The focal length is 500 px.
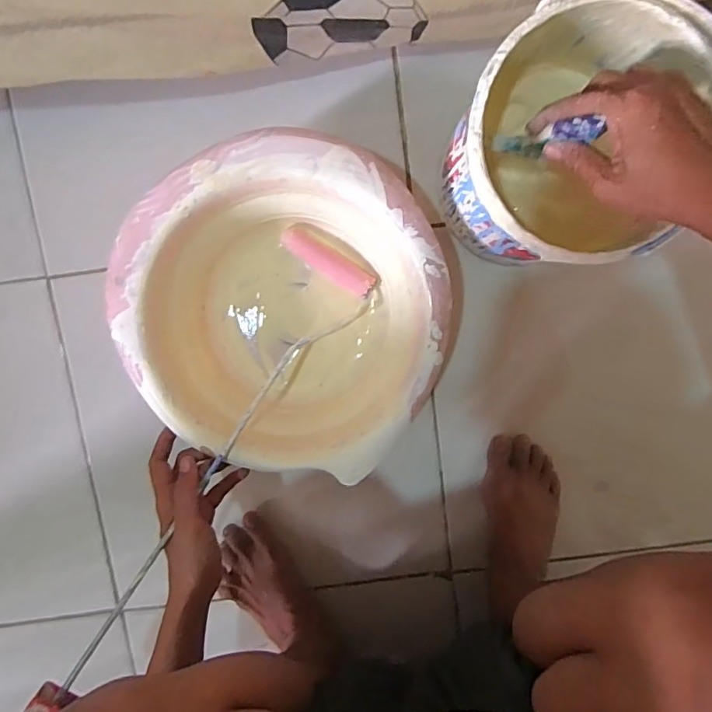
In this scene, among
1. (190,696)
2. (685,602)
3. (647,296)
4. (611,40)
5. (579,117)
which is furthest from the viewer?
(647,296)

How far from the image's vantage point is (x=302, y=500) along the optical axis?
567 millimetres

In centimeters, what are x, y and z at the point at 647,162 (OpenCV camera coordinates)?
(17.7, -11.7, 30.4)

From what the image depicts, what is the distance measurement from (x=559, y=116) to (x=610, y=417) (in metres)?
0.372

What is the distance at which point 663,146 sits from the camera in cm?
29.9

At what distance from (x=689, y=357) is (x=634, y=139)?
346 millimetres

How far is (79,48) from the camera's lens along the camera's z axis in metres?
0.405

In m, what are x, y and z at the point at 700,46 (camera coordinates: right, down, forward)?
(0.237, -0.213, 0.345)

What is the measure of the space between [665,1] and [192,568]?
544 millimetres

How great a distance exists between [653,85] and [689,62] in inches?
2.80

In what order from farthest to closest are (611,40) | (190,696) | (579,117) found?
(611,40) → (579,117) → (190,696)

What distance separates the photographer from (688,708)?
19.3 cm

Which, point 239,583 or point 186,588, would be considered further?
point 239,583

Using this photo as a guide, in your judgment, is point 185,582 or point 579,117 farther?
point 185,582

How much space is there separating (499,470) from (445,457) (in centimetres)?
6.0

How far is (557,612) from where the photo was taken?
30.2 cm

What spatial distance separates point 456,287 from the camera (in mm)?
553

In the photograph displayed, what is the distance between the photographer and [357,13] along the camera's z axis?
39.8 centimetres

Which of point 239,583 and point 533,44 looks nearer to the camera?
point 533,44

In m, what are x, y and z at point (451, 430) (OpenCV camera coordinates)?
(0.107, 0.084, 0.566)

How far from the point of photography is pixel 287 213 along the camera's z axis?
1.616ft

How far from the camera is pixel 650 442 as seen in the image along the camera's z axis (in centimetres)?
57.8

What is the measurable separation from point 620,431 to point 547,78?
0.388 metres
